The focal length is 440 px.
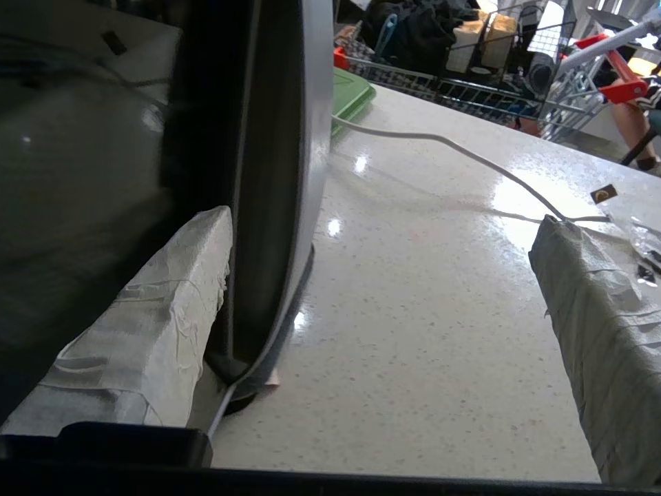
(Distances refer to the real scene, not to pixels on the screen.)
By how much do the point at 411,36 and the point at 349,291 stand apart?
2.902 ft

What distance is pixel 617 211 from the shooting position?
1.857 feet

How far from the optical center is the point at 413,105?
0.685m

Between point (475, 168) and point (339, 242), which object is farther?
point (475, 168)

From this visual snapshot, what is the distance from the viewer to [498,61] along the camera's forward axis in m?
1.065

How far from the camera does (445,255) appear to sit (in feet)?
1.443

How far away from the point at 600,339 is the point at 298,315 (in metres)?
0.276

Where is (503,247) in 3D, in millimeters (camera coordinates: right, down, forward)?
(184, 0, 467)

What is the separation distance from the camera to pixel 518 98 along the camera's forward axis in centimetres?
105.1

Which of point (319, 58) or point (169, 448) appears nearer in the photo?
point (169, 448)

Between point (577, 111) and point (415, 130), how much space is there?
63.9cm

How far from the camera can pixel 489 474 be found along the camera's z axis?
281 mm

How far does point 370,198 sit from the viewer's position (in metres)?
0.486

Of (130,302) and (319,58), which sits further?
(319,58)

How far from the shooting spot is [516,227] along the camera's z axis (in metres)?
0.497

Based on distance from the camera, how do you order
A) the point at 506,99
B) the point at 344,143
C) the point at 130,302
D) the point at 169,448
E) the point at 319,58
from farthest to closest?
1. the point at 506,99
2. the point at 344,143
3. the point at 319,58
4. the point at 130,302
5. the point at 169,448

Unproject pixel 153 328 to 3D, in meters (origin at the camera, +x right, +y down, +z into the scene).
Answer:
(-0.033, 0.015, 0.082)

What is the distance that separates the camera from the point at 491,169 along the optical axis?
1.919 feet

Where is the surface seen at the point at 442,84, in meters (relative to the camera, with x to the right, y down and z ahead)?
(0.277, -0.406, 1.094)

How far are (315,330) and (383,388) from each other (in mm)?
68

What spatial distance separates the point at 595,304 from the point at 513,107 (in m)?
1.122

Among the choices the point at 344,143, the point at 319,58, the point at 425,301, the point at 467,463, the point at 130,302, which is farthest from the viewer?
the point at 344,143

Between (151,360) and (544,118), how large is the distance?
1.183m
